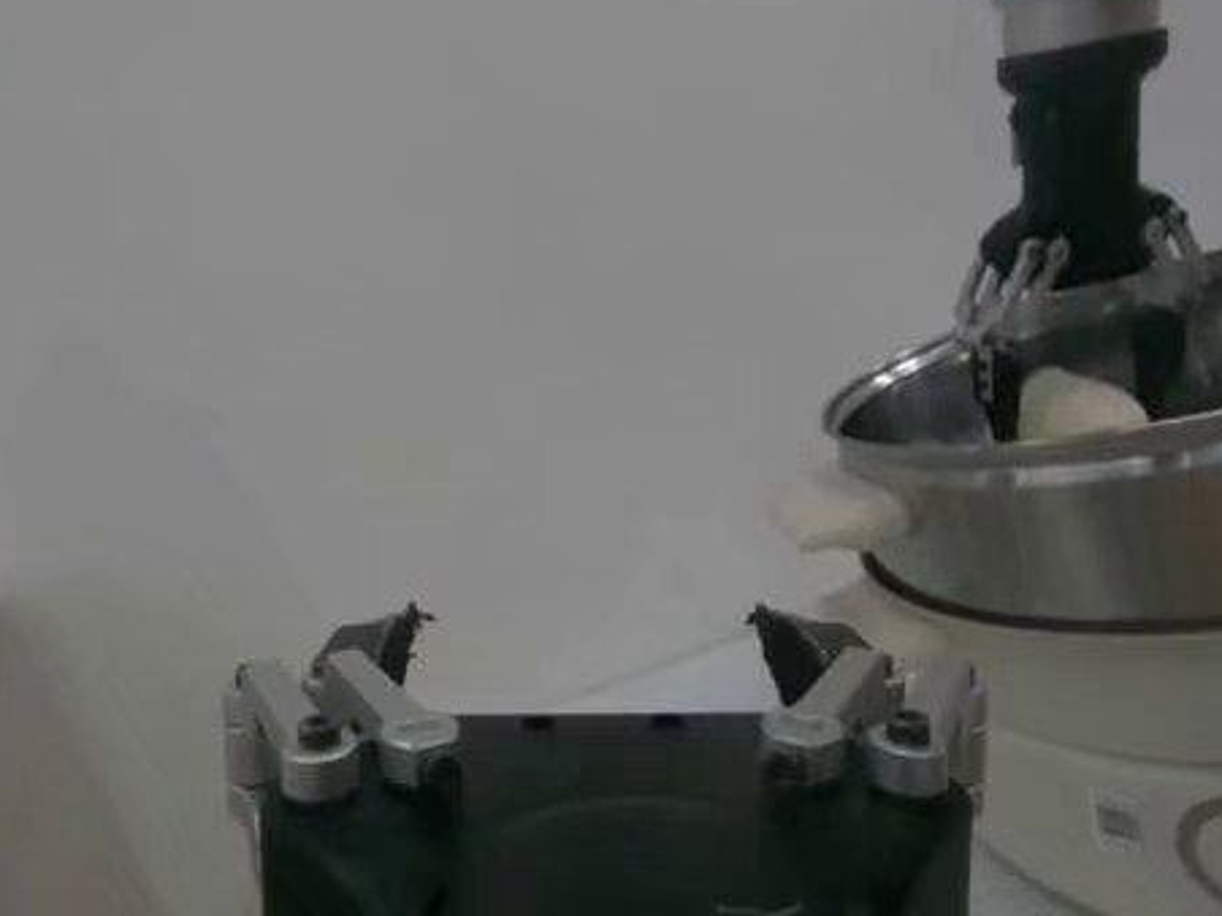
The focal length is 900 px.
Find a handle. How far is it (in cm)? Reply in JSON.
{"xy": [835, 513], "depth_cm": 39.0}
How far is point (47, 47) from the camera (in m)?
0.64
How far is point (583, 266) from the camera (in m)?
0.66
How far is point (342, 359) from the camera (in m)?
0.67
